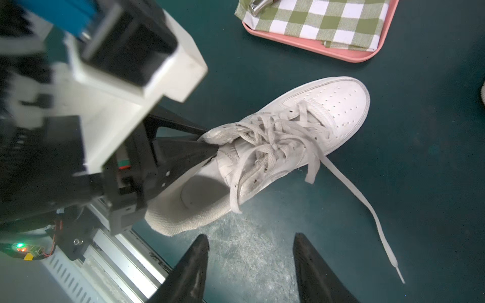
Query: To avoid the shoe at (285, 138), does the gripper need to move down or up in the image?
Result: down
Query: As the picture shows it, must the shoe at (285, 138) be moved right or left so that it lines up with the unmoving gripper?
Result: left
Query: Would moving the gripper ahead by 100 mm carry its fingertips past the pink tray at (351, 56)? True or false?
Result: false
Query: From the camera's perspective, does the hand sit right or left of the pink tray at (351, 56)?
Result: left
